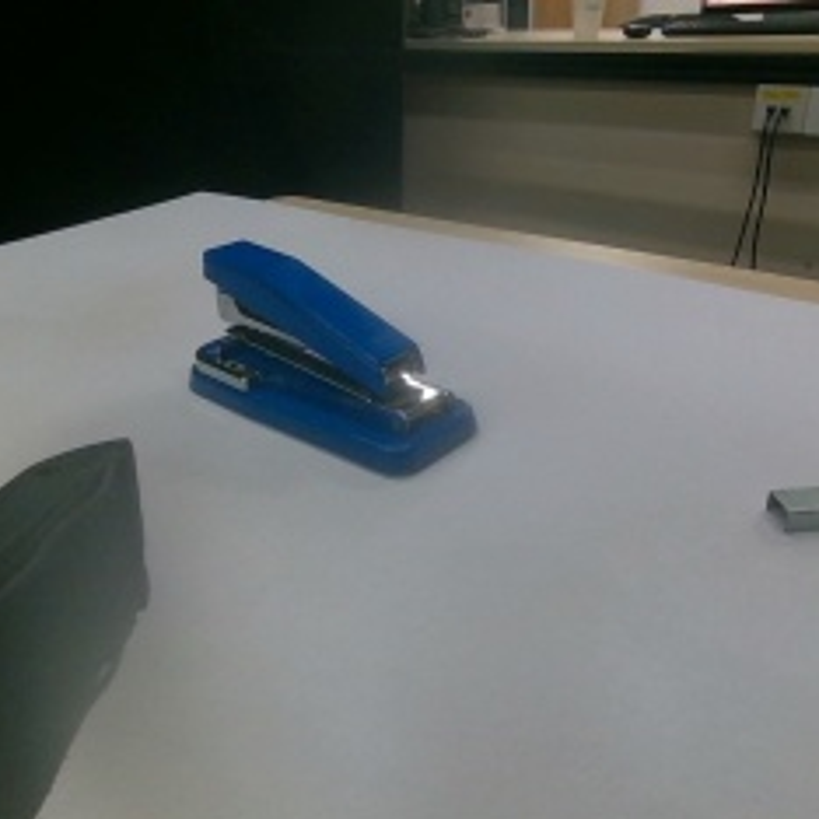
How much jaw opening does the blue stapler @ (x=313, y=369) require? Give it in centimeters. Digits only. 5.6
